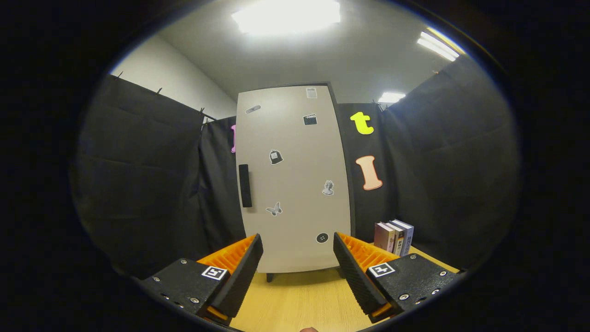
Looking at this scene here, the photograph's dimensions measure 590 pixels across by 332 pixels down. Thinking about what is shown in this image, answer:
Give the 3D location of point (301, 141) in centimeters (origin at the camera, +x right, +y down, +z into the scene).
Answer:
(0.5, -8.2, 35.3)

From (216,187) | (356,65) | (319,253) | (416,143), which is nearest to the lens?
(319,253)

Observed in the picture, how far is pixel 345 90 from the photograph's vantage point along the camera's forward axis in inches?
93.73

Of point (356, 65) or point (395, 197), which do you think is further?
point (356, 65)

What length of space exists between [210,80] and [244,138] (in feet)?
8.522

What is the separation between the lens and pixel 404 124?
34.95 inches

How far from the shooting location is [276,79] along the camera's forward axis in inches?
83.96

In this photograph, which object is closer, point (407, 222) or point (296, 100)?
point (296, 100)

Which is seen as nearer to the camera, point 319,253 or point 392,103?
point 319,253

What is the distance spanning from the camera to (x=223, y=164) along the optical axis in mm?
1159

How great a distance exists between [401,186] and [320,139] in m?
0.898

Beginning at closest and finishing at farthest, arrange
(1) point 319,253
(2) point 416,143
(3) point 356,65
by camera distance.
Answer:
1. (1) point 319,253
2. (2) point 416,143
3. (3) point 356,65

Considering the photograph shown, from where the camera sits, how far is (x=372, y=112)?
45.69 inches

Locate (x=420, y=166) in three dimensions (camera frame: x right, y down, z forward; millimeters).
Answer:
(809, -41, 767)

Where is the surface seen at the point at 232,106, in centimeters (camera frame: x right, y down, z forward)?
(-134.5, -151.4, 255.7)

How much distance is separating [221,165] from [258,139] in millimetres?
977

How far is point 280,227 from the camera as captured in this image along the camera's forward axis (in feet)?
1.081

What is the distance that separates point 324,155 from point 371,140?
946 mm

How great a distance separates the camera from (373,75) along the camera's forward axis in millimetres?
1831

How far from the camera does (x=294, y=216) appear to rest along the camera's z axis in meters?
0.333

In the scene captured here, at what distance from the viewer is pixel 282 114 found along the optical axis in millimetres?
363

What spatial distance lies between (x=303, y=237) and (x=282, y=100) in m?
0.406

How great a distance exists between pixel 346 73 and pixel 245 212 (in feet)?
8.835
